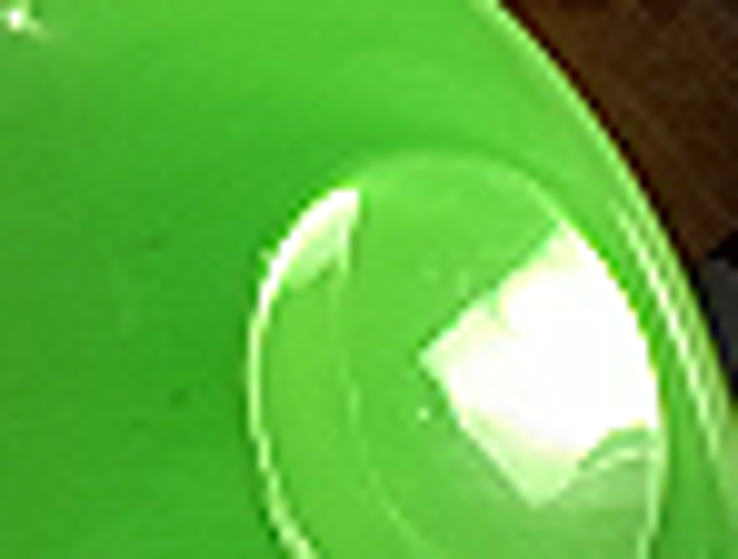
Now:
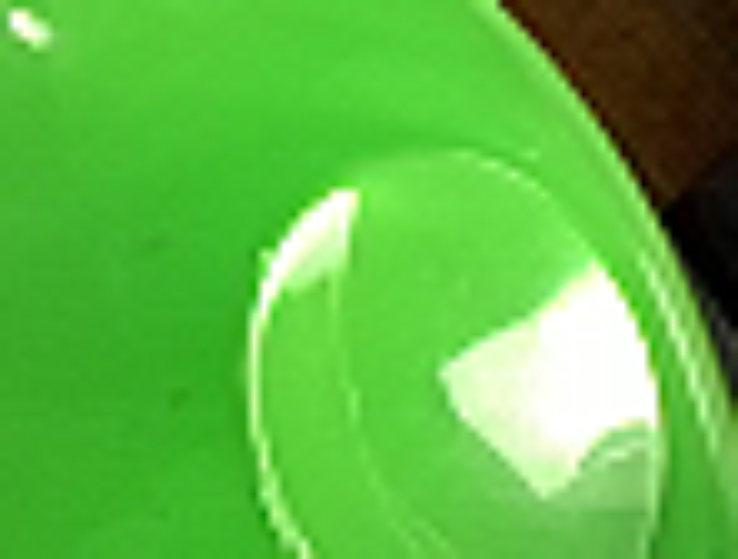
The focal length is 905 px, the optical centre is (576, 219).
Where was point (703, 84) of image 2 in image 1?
out of view
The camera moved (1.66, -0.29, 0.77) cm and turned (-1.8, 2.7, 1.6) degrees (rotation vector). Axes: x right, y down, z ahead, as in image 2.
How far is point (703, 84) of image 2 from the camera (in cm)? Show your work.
Same point in image 1: out of view, so can't triangulate
Depth: about 101.2 cm
